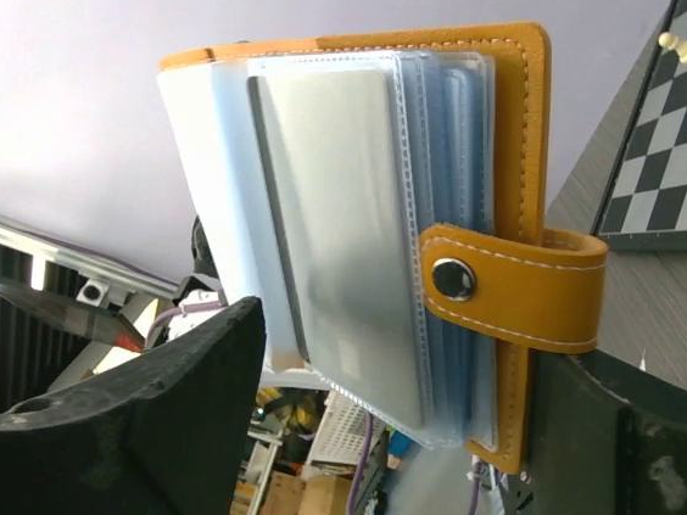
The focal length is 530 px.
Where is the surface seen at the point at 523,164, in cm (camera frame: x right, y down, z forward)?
(3.4, -1.8, 9.7)

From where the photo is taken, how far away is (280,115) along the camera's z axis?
0.132 m

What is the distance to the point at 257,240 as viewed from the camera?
15.4 centimetres

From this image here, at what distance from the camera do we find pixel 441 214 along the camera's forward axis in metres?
0.106

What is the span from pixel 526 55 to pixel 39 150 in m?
0.876

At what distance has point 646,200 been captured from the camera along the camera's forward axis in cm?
40.0

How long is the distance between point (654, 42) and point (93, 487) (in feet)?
2.043

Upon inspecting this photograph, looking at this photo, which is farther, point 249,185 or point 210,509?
point 249,185

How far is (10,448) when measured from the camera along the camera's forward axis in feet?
0.169

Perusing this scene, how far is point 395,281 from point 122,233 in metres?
0.824

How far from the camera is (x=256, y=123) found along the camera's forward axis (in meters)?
0.142

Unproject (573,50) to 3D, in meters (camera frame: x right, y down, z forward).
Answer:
(0.284, -0.256, 0.620)

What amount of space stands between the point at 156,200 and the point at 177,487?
2.576ft

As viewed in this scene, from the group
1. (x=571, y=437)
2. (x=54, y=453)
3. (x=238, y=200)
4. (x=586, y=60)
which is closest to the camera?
(x=54, y=453)

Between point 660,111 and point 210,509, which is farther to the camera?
point 660,111

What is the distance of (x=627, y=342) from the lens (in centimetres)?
39.3

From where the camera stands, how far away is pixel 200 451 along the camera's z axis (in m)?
0.098

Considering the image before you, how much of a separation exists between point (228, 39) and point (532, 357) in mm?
680

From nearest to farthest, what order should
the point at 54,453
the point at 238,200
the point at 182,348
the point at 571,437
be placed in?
the point at 54,453 → the point at 571,437 → the point at 182,348 → the point at 238,200

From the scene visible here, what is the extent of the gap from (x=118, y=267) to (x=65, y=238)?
0.316 feet

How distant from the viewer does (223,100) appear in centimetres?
14.3

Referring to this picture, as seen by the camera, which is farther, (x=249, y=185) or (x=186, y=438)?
(x=249, y=185)

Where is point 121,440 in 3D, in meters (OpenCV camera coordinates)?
(-0.028, 0.024, 0.071)
